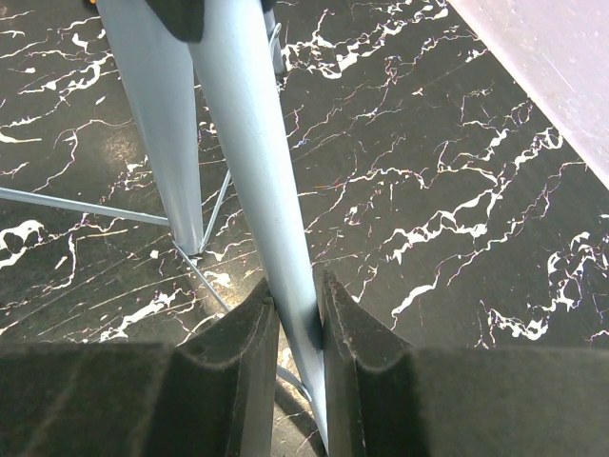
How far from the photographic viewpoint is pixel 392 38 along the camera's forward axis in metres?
0.416

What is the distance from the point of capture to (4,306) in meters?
0.256

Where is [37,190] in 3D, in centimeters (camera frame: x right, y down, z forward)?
(-20.4, -3.2, 28.2)

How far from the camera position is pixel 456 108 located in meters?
0.408

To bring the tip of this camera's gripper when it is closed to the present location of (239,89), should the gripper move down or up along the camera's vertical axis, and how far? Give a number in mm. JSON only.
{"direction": "up", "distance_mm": 45}

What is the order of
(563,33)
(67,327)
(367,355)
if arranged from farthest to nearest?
1. (563,33)
2. (67,327)
3. (367,355)

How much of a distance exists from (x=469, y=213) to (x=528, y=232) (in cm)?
7.0

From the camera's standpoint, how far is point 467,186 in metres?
0.381

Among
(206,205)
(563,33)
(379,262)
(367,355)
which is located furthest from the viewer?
(563,33)

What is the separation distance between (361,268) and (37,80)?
314 millimetres

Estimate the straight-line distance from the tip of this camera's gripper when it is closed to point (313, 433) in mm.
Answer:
185

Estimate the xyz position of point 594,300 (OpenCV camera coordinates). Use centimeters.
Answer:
(29.6, 7.0, 37.7)

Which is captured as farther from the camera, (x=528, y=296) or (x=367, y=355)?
(x=528, y=296)

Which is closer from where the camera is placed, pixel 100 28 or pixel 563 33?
pixel 100 28

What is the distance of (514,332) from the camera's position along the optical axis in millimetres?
345

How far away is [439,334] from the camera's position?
0.326 m

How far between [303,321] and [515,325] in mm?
308

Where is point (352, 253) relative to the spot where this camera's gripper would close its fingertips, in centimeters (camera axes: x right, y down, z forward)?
(4.3, -0.1, 18.0)

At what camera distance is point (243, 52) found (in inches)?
2.53

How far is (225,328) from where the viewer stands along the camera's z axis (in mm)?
88

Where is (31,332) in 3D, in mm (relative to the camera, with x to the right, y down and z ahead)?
(-189, 69, 255)

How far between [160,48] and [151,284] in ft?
0.748

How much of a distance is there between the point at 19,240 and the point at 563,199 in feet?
1.689

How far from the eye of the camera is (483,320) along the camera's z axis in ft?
1.118

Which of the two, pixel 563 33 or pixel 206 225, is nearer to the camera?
pixel 206 225

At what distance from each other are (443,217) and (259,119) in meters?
0.325

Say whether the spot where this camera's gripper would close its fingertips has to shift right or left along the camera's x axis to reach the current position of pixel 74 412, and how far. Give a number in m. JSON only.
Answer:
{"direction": "left", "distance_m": 0.017}
